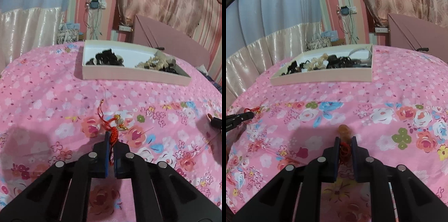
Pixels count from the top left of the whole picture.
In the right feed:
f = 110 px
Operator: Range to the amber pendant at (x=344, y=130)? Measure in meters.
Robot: 0.134 m
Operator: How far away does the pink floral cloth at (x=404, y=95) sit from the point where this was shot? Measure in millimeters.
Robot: 162 mm
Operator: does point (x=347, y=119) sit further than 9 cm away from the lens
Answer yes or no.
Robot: yes
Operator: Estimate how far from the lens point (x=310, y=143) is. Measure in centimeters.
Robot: 13.8 cm
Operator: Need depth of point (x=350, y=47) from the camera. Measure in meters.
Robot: 0.370 m
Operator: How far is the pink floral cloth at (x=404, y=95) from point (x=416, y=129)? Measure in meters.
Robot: 0.074 m
